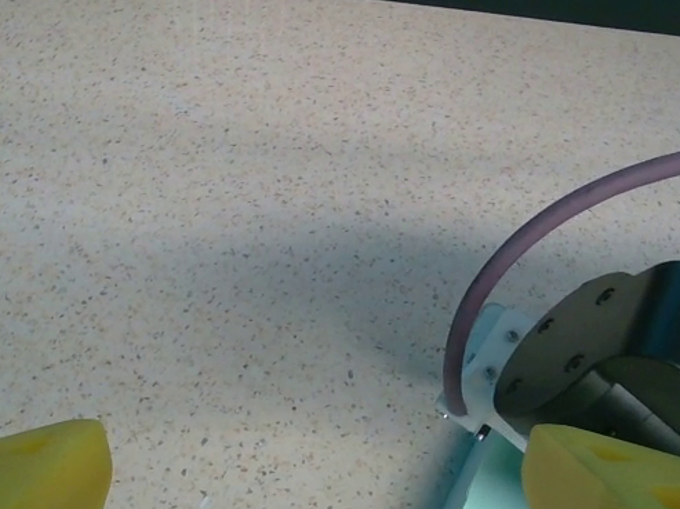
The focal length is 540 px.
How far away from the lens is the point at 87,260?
340 millimetres

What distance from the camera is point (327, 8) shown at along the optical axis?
0.534 metres

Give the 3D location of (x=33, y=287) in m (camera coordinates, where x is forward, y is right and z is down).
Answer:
(0.323, -0.191, 0.021)

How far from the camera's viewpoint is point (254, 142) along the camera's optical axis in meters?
0.421

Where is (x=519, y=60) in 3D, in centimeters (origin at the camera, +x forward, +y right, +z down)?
(54.5, 17.9, -19.4)

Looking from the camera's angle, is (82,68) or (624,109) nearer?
(82,68)

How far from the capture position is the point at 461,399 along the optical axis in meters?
0.210

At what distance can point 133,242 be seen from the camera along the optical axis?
353 millimetres

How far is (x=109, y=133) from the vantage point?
39.9 centimetres

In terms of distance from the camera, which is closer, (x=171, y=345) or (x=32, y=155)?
(x=171, y=345)

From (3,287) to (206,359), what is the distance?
13.5 cm

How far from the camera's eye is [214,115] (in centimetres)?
42.9

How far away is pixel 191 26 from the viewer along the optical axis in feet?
1.584

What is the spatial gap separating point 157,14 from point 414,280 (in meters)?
0.342

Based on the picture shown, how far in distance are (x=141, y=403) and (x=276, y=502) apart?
0.094m

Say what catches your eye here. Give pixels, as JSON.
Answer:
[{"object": "purple cable", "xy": [557, 220]}]

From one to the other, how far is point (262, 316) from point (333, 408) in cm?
7.3

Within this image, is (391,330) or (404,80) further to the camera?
(404,80)
